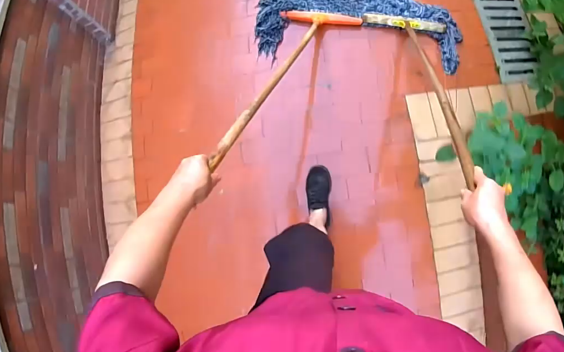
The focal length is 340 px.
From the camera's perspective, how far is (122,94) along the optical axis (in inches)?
60.11

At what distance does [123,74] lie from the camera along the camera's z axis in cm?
154.2

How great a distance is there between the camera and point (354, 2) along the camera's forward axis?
4.469ft

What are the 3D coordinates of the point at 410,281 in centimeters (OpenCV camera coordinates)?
(48.5, 41.5, 121.5)

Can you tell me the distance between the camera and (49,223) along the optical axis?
1.100 meters

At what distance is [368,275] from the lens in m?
1.272

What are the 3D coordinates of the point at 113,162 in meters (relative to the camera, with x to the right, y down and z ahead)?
(-0.802, -0.053, 1.485)

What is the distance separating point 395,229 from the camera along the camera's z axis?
4.151 feet

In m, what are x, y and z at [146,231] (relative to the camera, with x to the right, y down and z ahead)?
(-0.170, 0.069, 0.400)

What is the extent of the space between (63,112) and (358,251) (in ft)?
4.481

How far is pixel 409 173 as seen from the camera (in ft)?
4.144

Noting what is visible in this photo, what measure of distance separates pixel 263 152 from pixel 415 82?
70.8 centimetres

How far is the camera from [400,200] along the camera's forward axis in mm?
1272

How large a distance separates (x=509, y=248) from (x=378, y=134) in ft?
3.216

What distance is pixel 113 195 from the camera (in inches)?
57.30

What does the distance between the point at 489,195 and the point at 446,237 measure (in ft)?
3.034

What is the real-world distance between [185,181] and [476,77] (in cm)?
133.4
